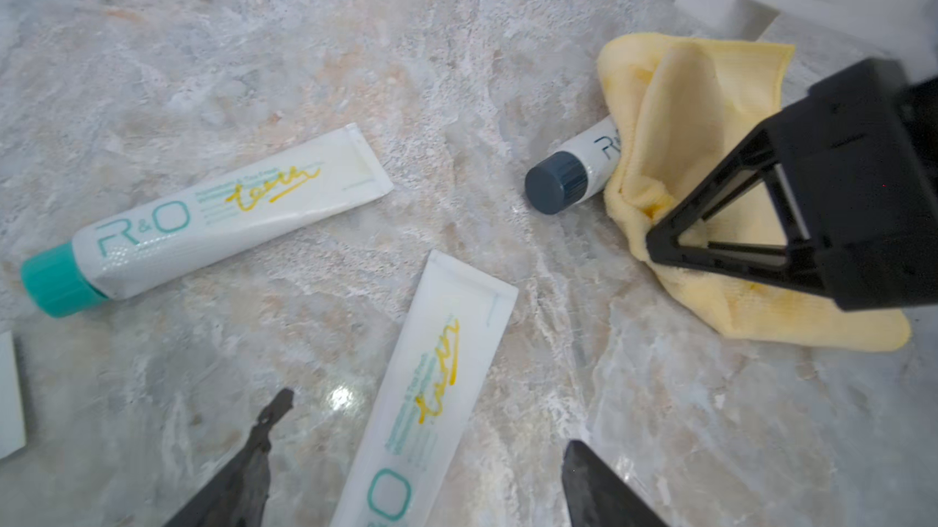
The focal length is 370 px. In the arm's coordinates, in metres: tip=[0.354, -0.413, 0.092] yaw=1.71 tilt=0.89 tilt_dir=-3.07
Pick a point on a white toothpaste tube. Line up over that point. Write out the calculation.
White toothpaste tube: pixel (460, 312)
Spot straight below the gripper: (406, 435)
Gap right in the picture ≈ 0.025 m
Gap up in the picture ≈ 0.051 m
Picture right, in the arm's axes = (cos(yaw), sin(yaw)) = (cos(1.71), sin(1.71)) = (-0.139, 0.990)
Picture up, in the arm's axes = (-sin(yaw), cos(yaw)) = (-0.990, -0.139)
Move = gap right · picture right + gap up · picture up = 0.025 · (-0.139, 0.990) + 0.051 · (-0.990, -0.139) = (-0.054, 0.018) m
New position = tip + move = (0.354, -0.413) + (-0.054, 0.018) = (0.300, -0.395) m
Distance to move = √((-0.054)² + 0.018²) = 0.057 m
Lined up already (within 0.02 m)? 0.057 ≥ 0.02, so no
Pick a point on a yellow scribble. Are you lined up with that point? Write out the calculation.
Yellow scribble: pixel (295, 173)
Spot straight below the gripper: (406, 435)
Gap right in the picture ≈ -0.059 m
Gap up in the picture ≈ 0.113 m
Picture right, in the arm's axes = (cos(yaw), sin(yaw)) = (cos(1.71), sin(1.71)) = (-0.139, 0.990)
Picture up, in the arm's axes = (-sin(yaw), cos(yaw)) = (-0.990, -0.139)
Move = gap right · picture right + gap up · picture up = -0.059 · (-0.139, 0.990) + 0.113 · (-0.990, -0.139) = (-0.104, -0.074) m
New position = tip + move = (0.354, -0.413) + (-0.104, -0.074) = (0.250, -0.487) m
Distance to move = √((-0.104)² + (-0.074)²) = 0.128 m
Lined up (within 0.02 m)? 0.128 ≥ 0.02, so no
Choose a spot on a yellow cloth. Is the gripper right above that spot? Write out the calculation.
Yellow cloth: pixel (690, 93)
Spot straight below the gripper: (406, 435)
Gap right in the picture ≈ 0.142 m
Gap up in the picture ≈ 0.148 m
Picture right, in the arm's axes = (cos(yaw), sin(yaw)) = (cos(1.71), sin(1.71)) = (-0.139, 0.990)
Picture up, in the arm's axes = (-sin(yaw), cos(yaw)) = (-0.990, -0.139)
Move = gap right · picture right + gap up · picture up = 0.142 · (-0.139, 0.990) + 0.148 · (-0.990, -0.139) = (-0.166, 0.120) m
New position = tip + move = (0.354, -0.413) + (-0.166, 0.120) = (0.188, -0.293) m
Distance to move = √((-0.166)² + 0.120²) = 0.205 m
Lined up (within 0.02 m)? 0.205 ≥ 0.02, so no
